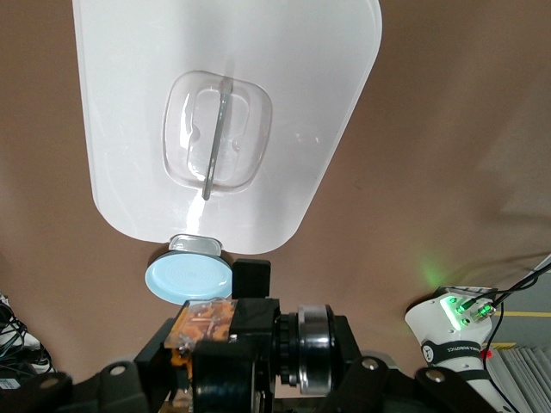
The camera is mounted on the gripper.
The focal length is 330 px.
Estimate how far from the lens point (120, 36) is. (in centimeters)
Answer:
From the viewpoint of this photo, point (120, 36) is 25.2 centimeters away.
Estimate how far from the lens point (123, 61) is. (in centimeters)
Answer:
From the viewpoint of this photo, point (123, 61) is 26.4 centimeters away.
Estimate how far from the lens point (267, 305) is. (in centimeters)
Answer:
From the viewpoint of this photo, point (267, 305) is 14.3 centimeters away.
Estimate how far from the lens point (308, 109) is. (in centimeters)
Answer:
From the viewpoint of this photo, point (308, 109) is 30.3 centimeters away.
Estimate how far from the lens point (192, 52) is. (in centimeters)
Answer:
From the viewpoint of this photo, point (192, 52) is 26.4 centimeters away.
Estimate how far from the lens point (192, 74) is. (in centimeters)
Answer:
From the viewpoint of this photo, point (192, 74) is 27.6 centimeters away.
